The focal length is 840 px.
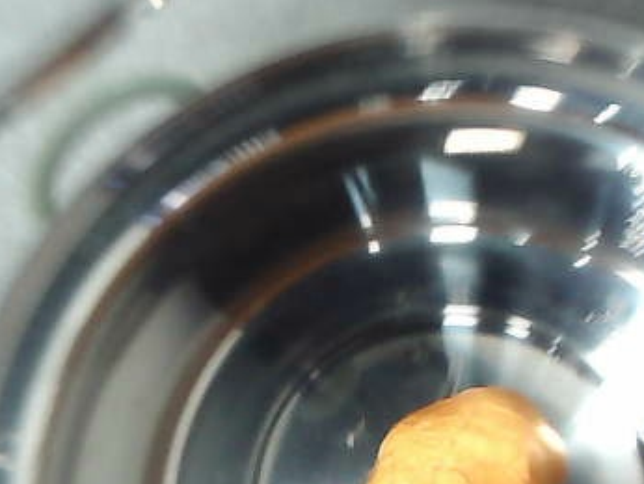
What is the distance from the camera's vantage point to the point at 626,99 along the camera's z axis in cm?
20.4

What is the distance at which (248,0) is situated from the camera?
42.6cm

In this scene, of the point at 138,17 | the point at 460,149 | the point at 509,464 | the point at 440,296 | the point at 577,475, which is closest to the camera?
the point at 509,464

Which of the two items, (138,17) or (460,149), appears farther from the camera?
(138,17)

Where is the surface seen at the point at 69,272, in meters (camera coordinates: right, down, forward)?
(-0.071, 0.009, 0.238)

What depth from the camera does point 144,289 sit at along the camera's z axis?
25.6 cm

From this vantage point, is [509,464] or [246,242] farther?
[246,242]

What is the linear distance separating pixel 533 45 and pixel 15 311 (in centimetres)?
15.3

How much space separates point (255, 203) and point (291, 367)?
0.069 meters

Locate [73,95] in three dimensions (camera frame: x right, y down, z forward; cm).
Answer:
(-12.2, -7.1, 42.4)

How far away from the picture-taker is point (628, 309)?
254 millimetres

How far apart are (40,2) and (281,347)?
25.9 centimetres

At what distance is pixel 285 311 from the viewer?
11.72 inches

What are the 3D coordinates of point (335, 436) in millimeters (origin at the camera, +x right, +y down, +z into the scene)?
(5, 69, 294)

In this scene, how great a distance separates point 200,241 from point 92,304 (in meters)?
0.039

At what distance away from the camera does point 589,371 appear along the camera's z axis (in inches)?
10.71

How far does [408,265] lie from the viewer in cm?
28.7

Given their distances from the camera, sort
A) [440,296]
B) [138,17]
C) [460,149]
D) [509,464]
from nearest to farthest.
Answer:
[509,464], [460,149], [440,296], [138,17]

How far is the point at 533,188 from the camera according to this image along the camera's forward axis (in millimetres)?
245

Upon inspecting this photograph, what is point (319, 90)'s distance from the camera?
238 millimetres

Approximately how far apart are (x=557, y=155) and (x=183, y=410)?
15.1 centimetres

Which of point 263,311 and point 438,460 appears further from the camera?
point 263,311

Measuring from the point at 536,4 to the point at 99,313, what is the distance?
0.252 m
